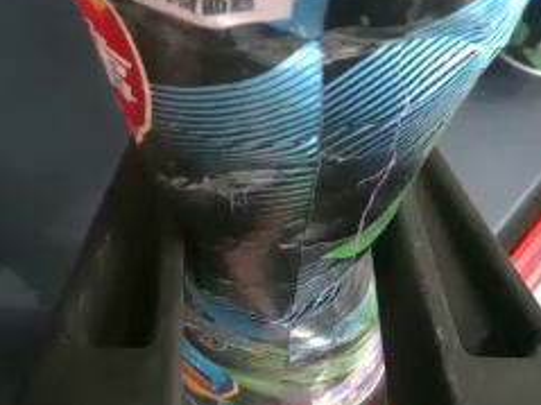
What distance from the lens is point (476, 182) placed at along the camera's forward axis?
315 millimetres

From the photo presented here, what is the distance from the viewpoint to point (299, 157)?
72 mm

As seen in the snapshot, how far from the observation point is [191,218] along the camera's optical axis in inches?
3.47

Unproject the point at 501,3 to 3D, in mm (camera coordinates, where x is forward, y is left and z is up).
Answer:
(61, -19, 16)

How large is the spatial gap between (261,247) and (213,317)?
0.03 meters

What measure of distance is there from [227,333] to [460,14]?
0.07 metres

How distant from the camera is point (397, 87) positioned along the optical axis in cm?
6.5

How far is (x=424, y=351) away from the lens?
8.4 cm

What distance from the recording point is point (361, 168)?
76mm

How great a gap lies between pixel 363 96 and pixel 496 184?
26.6 cm

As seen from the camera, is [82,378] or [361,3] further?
[82,378]

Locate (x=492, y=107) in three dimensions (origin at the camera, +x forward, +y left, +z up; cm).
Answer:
(33.4, -9.7, 4.2)

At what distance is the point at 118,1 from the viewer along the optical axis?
0.195 feet

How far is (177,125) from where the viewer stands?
71mm

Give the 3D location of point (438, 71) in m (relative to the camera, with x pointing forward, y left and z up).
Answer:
(0.065, -0.014, 0.012)

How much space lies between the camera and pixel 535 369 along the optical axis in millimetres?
79

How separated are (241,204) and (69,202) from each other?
224 mm

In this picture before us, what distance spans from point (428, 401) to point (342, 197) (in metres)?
0.02
